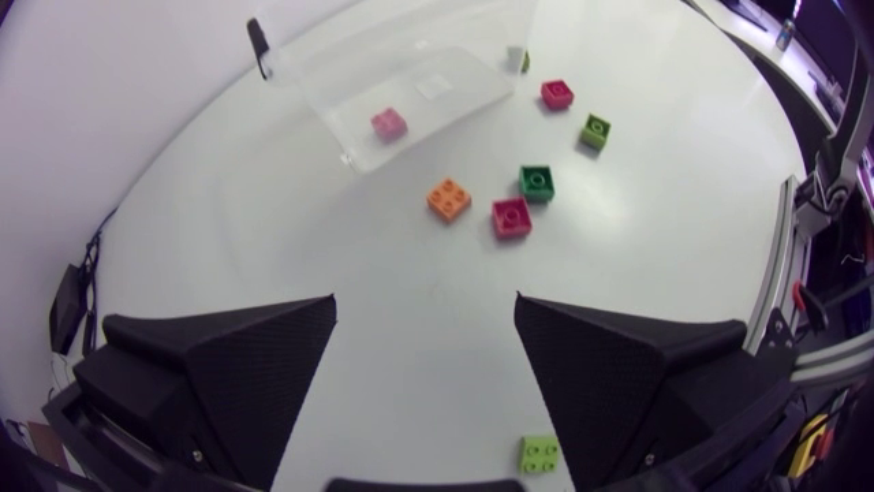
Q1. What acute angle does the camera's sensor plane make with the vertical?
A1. 70 deg

